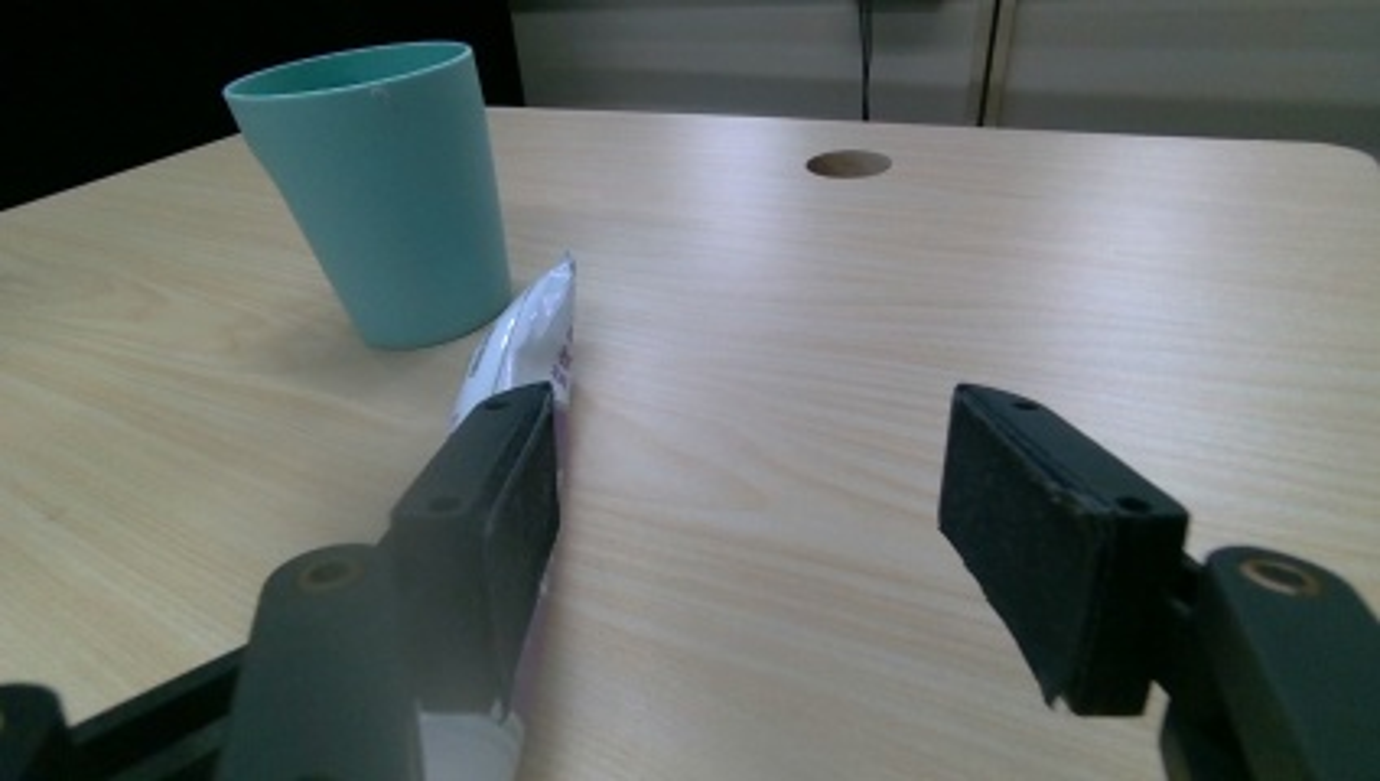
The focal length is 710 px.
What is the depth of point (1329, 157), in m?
0.351
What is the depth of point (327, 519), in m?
0.207
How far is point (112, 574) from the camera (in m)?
0.197
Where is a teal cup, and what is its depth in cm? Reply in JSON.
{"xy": [362, 122], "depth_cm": 22.5}
